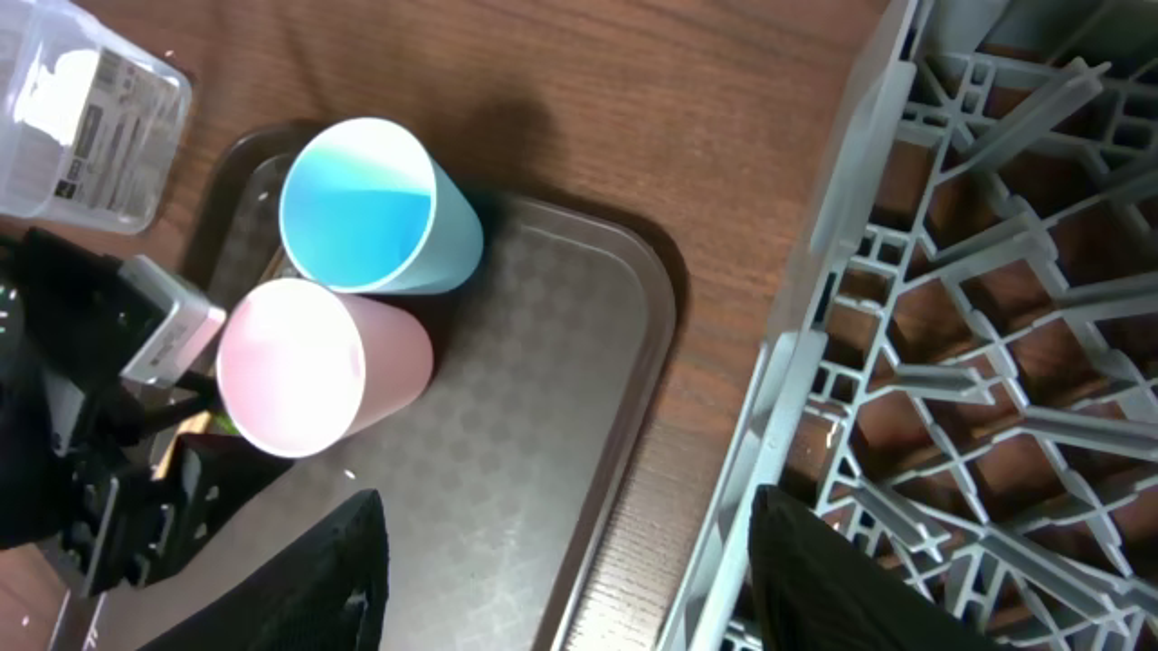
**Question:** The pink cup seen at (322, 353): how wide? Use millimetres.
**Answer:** Roughly 89 mm.

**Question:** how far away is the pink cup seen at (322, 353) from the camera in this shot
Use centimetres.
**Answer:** It's 26.5 cm away.

